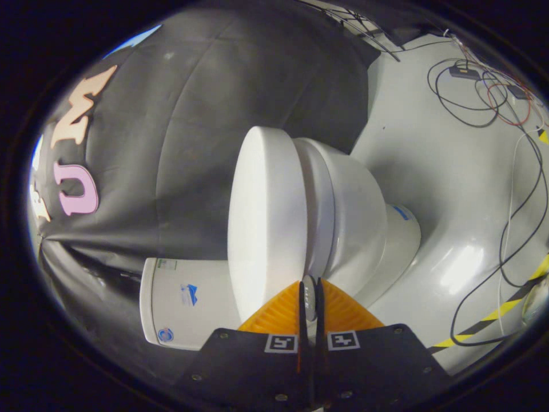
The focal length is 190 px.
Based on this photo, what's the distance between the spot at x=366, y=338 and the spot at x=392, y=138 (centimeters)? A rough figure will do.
Around 74 centimeters.
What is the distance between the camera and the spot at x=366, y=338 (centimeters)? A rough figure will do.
Around 5 centimeters.
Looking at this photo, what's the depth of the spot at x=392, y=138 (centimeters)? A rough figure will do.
Around 56 centimeters.
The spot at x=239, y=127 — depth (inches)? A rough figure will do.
Around 23 inches.
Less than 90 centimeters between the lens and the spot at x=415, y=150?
Yep.
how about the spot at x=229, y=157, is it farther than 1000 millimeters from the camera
Nope.
